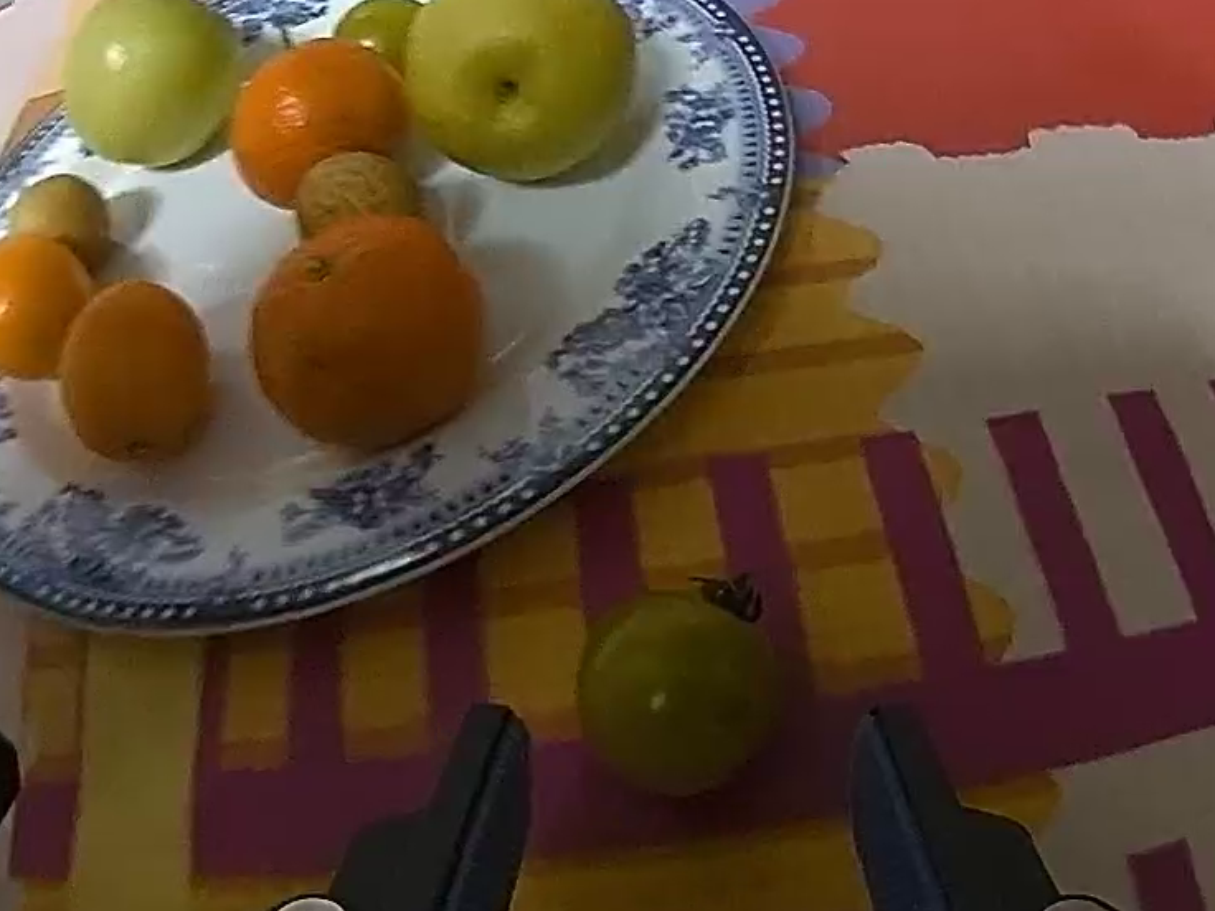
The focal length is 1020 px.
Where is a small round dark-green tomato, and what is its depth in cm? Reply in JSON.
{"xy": [679, 690], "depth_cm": 13.0}
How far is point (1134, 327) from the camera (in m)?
0.184
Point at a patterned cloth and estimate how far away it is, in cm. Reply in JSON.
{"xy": [1129, 429], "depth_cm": 17.1}
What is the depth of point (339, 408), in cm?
16.3
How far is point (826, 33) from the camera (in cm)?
24.4
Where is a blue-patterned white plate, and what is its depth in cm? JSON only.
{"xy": [614, 273], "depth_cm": 19.1}
